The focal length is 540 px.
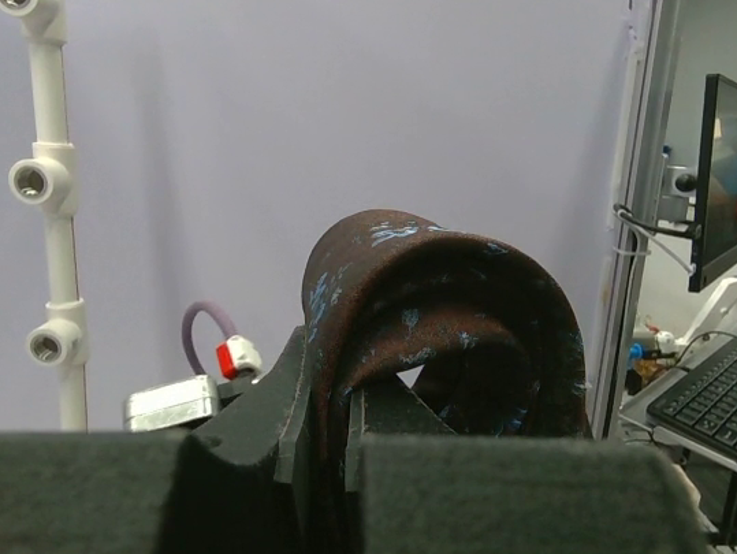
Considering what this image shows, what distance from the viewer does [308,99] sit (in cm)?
67.6

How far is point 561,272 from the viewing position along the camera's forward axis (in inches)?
30.58

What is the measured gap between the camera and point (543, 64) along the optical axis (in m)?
0.691

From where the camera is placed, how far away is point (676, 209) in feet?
2.472

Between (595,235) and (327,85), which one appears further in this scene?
(595,235)

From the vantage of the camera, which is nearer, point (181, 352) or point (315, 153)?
point (315, 153)

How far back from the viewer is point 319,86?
0.673 metres

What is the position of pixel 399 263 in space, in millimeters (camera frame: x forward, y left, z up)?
(99, -6, 3)

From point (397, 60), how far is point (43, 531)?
0.708 meters

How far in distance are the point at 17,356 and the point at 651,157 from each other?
2.978 feet

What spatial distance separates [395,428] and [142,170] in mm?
689

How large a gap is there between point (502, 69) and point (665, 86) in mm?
198

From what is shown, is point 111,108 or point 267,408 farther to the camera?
point 111,108

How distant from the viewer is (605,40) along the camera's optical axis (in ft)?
2.259

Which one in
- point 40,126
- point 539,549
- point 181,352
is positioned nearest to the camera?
point 539,549

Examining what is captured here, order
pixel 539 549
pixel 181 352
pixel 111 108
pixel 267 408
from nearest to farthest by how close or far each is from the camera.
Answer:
pixel 539 549, pixel 267 408, pixel 111 108, pixel 181 352

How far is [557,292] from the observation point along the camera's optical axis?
108 millimetres

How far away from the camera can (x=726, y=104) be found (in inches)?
29.61

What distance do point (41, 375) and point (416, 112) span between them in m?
0.645

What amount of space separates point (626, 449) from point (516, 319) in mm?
79

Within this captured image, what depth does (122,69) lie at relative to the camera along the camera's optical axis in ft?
2.115

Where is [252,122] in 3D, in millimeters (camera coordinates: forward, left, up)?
(677, 148, 196)

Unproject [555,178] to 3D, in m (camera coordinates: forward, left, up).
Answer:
(0.737, -0.258, 0.136)
